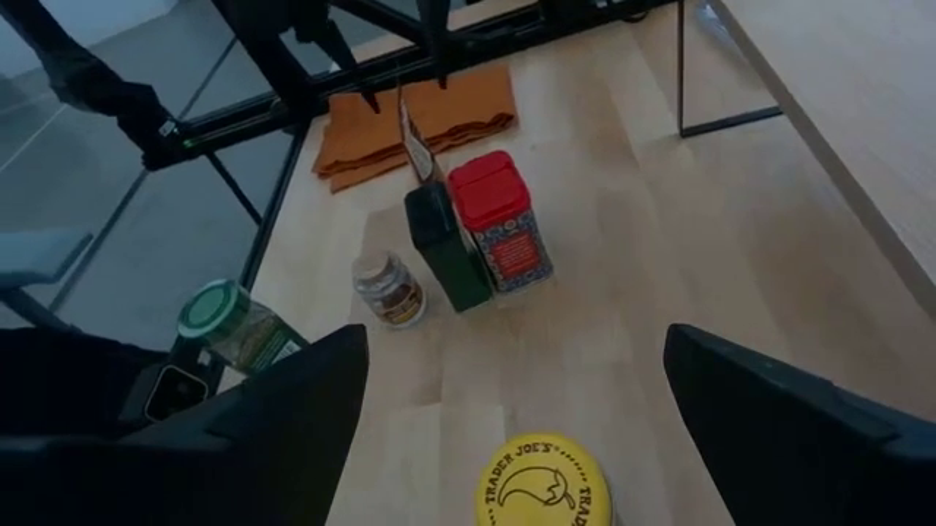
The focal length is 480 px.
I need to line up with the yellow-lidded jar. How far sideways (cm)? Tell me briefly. Around 1.3 centimeters right.
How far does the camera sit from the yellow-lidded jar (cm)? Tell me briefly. Its depth is about 16.9 centimeters.
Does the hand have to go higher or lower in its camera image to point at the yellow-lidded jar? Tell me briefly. Looks like down.
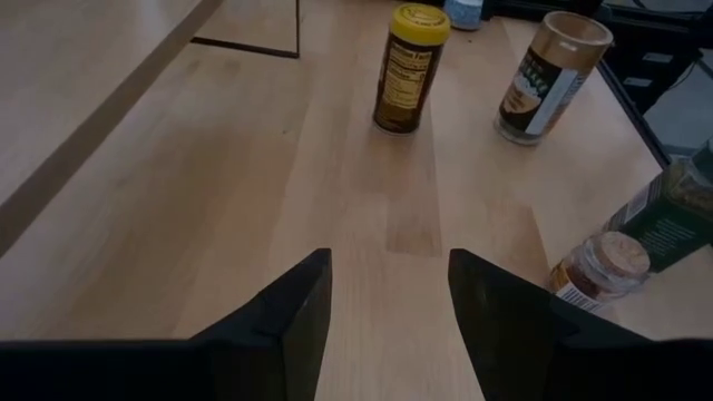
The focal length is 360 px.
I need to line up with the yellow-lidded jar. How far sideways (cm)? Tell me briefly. Around 3.0 centimeters right.
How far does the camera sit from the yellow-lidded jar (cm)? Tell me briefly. Its depth is about 30.4 centimeters.
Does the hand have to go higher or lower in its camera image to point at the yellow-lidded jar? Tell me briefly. Looks like up.
